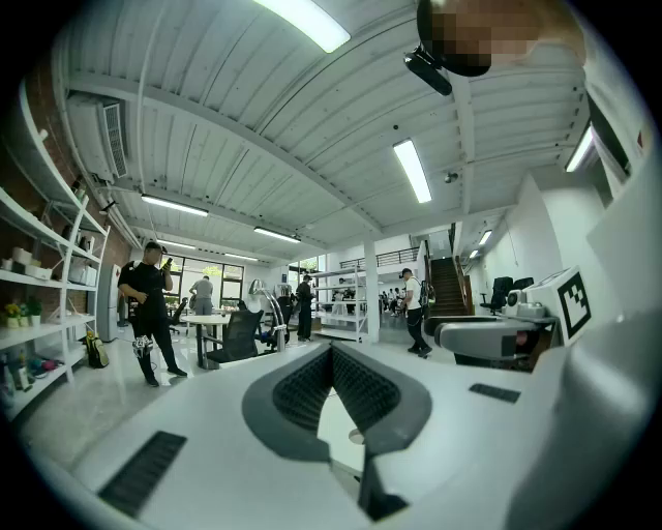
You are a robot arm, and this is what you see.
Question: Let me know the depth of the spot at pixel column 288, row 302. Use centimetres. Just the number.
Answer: 262

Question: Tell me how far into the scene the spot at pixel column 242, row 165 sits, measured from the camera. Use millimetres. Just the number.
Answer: 1863

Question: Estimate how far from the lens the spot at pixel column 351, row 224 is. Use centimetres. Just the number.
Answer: 382

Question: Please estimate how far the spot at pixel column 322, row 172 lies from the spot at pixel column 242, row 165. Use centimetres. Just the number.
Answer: 119

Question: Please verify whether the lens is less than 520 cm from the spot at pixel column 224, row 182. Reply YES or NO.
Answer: YES

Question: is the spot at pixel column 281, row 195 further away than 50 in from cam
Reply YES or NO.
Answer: YES

